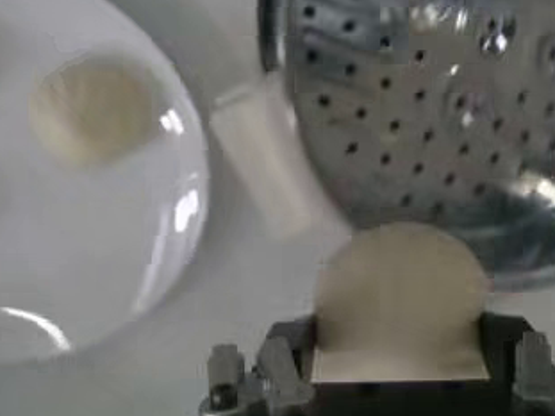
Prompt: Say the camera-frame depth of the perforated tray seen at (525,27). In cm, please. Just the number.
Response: 35.9

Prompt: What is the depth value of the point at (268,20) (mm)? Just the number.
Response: 321

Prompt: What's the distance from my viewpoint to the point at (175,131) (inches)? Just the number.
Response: 19.2

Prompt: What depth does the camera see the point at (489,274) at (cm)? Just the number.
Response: 34.2

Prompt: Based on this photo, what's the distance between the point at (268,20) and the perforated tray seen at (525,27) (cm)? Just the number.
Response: 16.9

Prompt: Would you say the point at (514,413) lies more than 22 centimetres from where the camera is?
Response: nope

